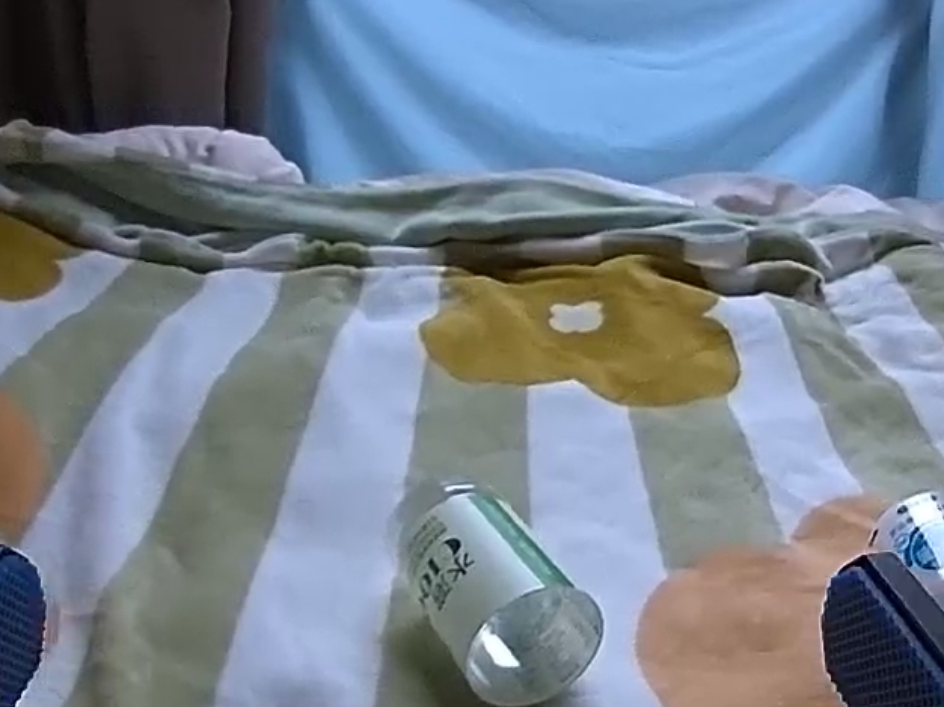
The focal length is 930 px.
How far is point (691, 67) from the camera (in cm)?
125.0
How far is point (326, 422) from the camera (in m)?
0.58
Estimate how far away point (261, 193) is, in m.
0.86
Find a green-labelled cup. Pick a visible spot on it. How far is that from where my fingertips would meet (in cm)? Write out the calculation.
Where the fingertips would meet: at (439, 534), depth ~ 13.1 cm
Green-labelled cup: at (495, 617), depth ~ 35.1 cm
Ahead = object depth - fingertip depth = 35.1 - 13.1 = 22.0 cm
Right of the fingertips ~ 2.2 cm
Down from the fingertips ~ 9.4 cm
Straight-line distance = sqrt(ahead**2 + right**2 + down**2) = sqrt(22.0**2 + 2.2**2 + 9.4**2) = 24.0 cm
